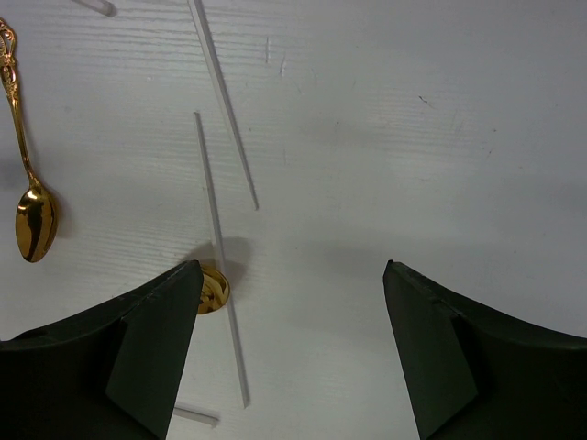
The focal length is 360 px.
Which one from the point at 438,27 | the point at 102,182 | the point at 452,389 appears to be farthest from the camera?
the point at 102,182

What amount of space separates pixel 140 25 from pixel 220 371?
25.6 centimetres

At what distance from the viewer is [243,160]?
238mm

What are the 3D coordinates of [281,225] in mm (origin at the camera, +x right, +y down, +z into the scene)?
(-6, 5, 249)

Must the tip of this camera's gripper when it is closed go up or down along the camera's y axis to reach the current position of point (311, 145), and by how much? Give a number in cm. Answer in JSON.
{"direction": "up", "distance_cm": 6.8}

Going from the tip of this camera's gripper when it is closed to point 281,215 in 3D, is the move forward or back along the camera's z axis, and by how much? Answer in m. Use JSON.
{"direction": "forward", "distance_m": 0.098}

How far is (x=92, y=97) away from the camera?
0.786 feet

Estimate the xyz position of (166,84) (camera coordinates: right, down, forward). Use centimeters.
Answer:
(-8.0, -8.6, 23.2)

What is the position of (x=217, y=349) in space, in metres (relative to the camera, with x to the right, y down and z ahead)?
(-0.057, 0.104, 0.284)

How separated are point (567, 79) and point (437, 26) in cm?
8.0

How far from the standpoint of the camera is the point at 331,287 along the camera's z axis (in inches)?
10.16

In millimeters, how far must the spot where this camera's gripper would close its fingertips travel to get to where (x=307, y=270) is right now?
109

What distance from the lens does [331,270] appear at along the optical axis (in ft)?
0.83

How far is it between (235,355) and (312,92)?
0.664 feet

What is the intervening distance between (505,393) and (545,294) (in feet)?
0.73

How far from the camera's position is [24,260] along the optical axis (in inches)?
11.12

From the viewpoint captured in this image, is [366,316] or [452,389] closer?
[452,389]

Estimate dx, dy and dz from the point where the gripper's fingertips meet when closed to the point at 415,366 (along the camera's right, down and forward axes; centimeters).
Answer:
(3.8, 2.4, -3.9)

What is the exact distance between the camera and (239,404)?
0.974 feet

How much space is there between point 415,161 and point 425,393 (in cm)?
15.7

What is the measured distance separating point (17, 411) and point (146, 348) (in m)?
0.04

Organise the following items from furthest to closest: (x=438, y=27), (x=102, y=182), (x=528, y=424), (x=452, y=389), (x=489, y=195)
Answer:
1. (x=102, y=182)
2. (x=489, y=195)
3. (x=438, y=27)
4. (x=452, y=389)
5. (x=528, y=424)

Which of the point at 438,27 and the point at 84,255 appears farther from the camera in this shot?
the point at 84,255

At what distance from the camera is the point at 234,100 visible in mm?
230

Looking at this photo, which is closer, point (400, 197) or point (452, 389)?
point (452, 389)

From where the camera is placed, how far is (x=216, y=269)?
263 millimetres

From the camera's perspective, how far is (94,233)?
26.8 cm
